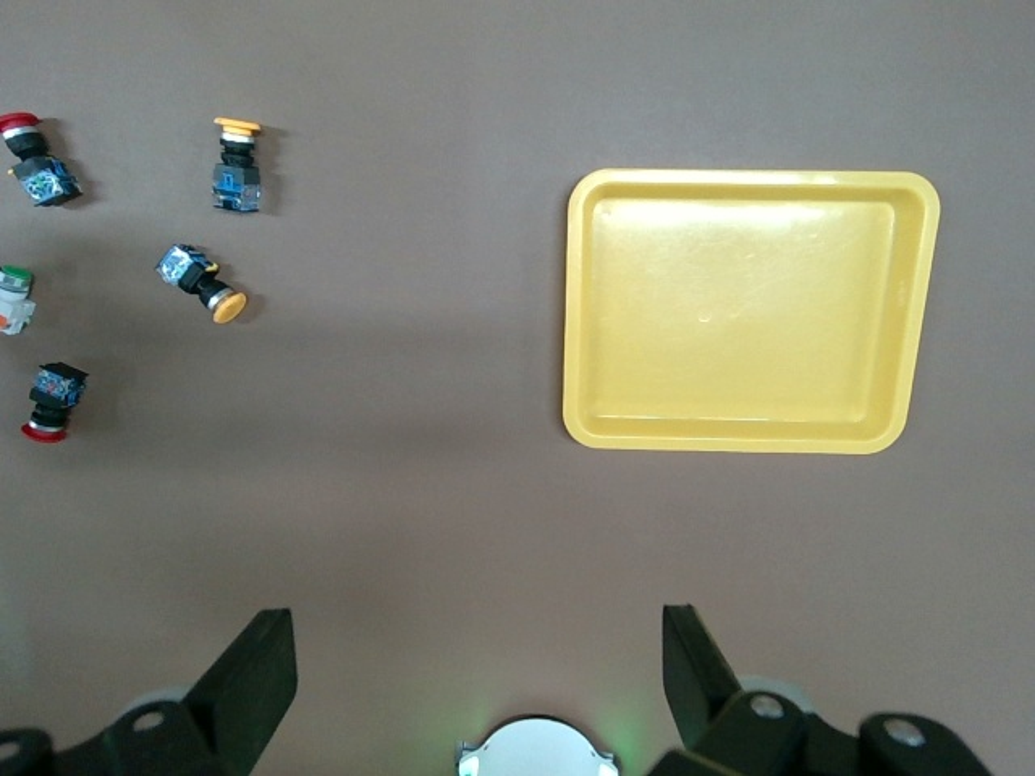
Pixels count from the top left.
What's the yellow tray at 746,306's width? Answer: The yellow tray at 746,306: about 33.5 cm.
